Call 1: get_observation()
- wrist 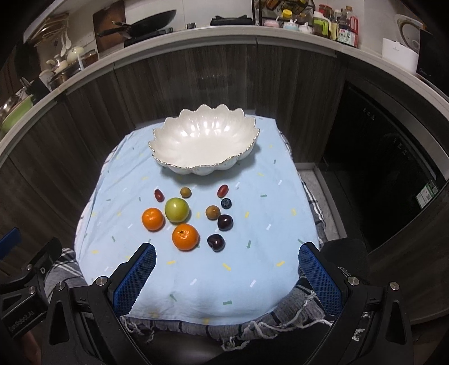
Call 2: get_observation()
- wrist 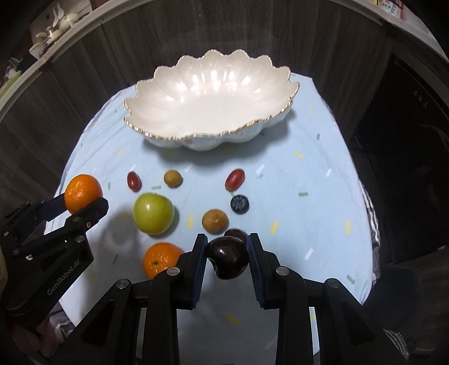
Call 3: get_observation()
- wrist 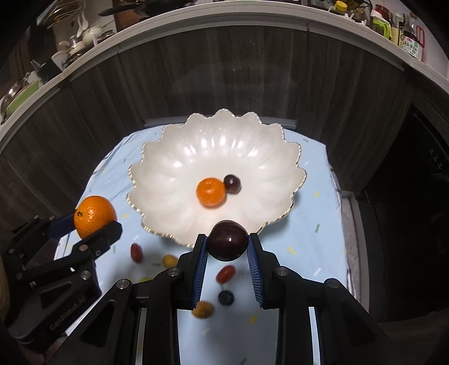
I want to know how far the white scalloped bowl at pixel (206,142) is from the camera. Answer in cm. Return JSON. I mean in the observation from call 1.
{"estimate_cm": 49.4}

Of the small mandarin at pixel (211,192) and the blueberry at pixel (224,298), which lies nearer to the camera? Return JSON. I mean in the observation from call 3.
{"estimate": "blueberry"}

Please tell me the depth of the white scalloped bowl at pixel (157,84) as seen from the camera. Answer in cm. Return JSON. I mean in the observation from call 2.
{"estimate_cm": 28.5}

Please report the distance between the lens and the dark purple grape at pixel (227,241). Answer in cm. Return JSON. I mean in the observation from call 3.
{"estimate_cm": 10.7}

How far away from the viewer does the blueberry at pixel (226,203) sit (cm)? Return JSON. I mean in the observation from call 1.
{"estimate_cm": 34.9}

